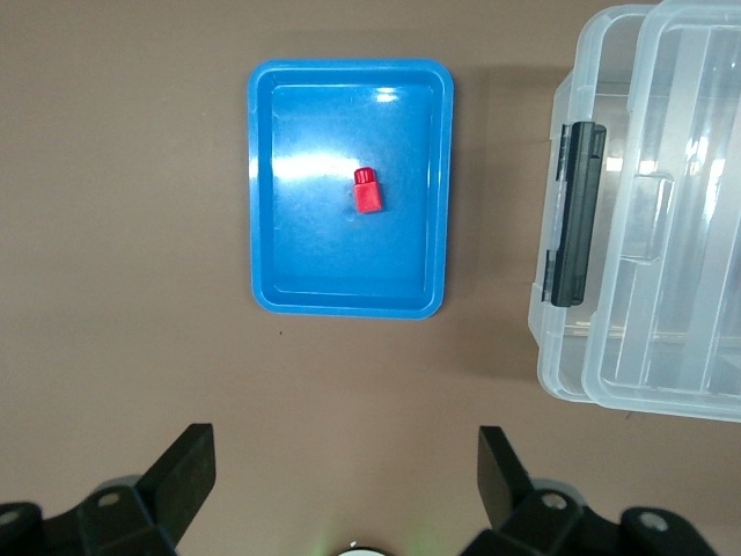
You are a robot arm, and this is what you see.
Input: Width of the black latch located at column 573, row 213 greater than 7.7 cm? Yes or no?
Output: No
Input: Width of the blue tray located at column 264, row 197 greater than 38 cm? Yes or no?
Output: No
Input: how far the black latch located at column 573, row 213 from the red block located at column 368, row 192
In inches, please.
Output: Approximately 10.1 in.
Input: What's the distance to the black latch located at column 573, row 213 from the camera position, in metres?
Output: 0.432 m, roughly.
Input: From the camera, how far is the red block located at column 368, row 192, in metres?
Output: The depth is 0.585 m.
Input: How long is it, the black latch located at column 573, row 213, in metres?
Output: Estimated 0.177 m.
